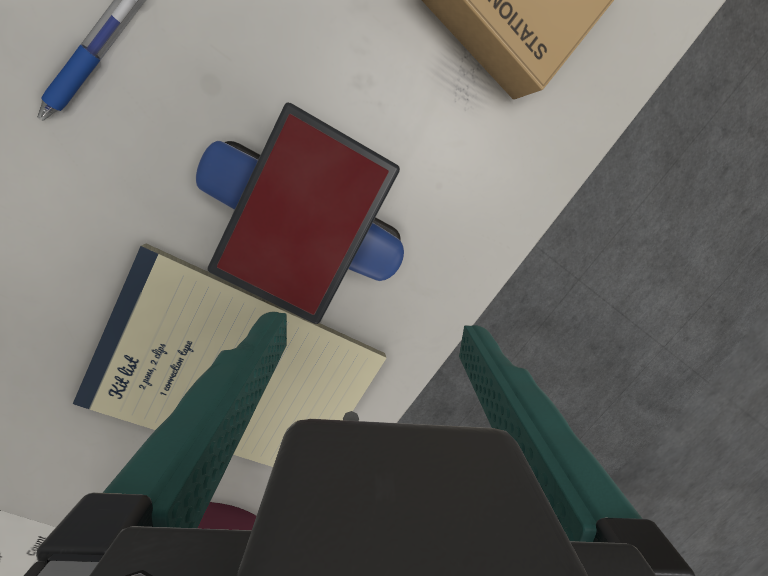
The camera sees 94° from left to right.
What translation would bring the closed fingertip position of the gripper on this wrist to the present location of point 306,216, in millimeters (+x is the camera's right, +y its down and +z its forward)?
(-41, -64, 43)

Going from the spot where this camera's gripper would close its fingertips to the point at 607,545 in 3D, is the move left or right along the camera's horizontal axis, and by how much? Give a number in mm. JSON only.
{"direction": "right", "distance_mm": 40}

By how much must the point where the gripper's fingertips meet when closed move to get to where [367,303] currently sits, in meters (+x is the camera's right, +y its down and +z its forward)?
(-0.010, -0.009, 0.143)

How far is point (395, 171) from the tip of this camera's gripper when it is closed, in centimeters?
10.1

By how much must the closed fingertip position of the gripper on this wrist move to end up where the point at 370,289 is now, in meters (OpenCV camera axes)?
(-0.007, -0.021, 0.139)

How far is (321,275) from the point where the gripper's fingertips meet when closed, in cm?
6.7

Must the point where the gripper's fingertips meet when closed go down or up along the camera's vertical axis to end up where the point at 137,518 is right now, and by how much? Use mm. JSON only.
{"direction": "down", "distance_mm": 19}

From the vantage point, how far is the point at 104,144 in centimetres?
24.2

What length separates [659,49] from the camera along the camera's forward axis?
28.0 cm

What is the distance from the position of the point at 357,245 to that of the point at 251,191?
0.224 ft

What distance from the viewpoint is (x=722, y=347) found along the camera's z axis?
1.39m

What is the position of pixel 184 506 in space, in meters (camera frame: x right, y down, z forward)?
(-0.041, 0.045, 0.074)

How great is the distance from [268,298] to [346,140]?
0.10 m

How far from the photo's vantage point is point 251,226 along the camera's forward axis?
209mm

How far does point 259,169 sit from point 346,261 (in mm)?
72

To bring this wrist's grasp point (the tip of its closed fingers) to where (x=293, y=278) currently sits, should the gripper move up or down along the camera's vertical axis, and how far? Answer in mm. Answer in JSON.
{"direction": "up", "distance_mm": 28}

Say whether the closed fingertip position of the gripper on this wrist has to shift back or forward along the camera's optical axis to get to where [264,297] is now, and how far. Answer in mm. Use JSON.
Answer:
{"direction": "forward", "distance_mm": 52}

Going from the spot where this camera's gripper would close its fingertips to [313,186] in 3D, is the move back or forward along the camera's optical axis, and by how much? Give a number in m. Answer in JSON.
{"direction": "forward", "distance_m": 0.040}

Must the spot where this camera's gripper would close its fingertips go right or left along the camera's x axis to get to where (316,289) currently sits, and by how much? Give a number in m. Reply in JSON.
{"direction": "left", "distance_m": 0.037}

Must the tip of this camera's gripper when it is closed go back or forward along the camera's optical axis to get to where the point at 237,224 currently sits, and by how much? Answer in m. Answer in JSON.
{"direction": "forward", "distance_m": 0.041}
